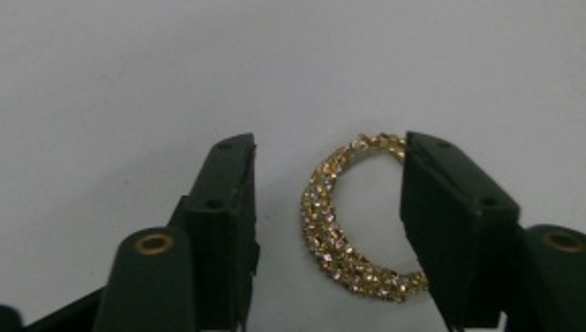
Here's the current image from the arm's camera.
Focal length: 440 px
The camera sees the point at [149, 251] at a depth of 6.7 centimetres.
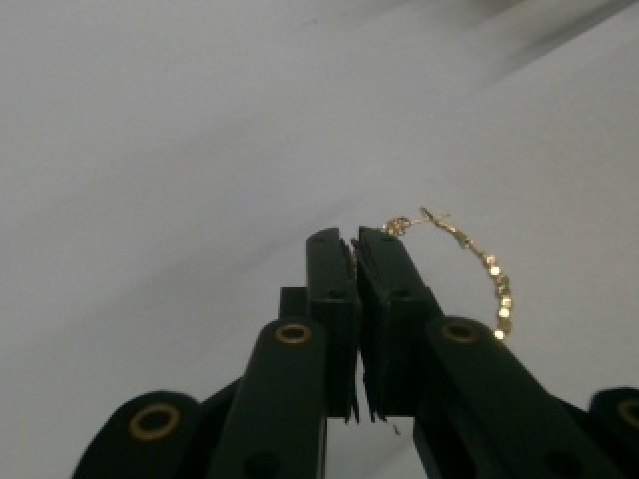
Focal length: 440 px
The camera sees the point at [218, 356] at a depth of 14.8 centimetres.
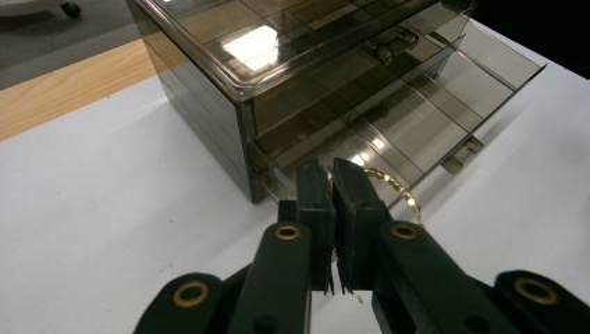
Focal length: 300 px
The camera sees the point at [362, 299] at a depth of 19.1 centimetres.
